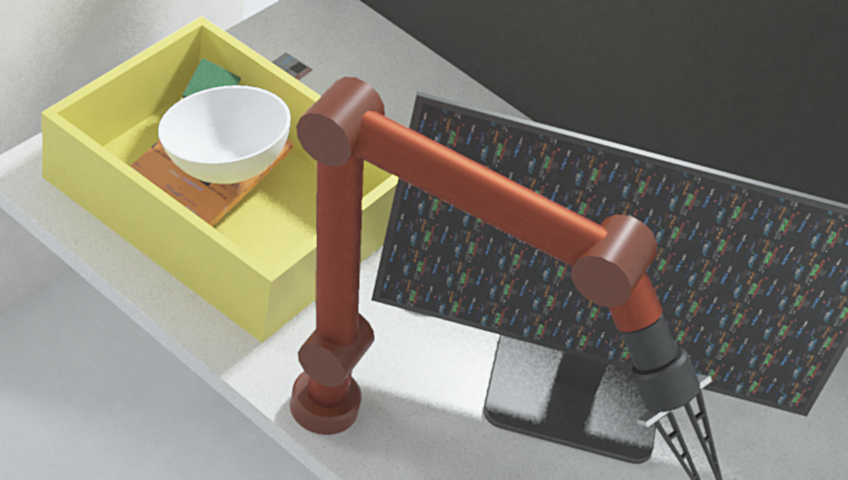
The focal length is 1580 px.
viewer distance to the monitor located at (x=708, y=276): 6.0 ft
est. distance the monitor located at (x=708, y=276) to the spot at (x=36, y=41): 3.6 ft
camera range to the bowl located at (x=225, y=133): 7.0 ft
the spot at (x=548, y=30) camera distance: 7.4 ft
proximity winner the spot at (x=282, y=465) vs the spot at (x=207, y=128): The spot at (x=207, y=128)
the spot at (x=97, y=424)–the bowl located at (x=225, y=133) distance: 2.3 ft
the spot at (x=77, y=292) depth estimate: 9.1 ft
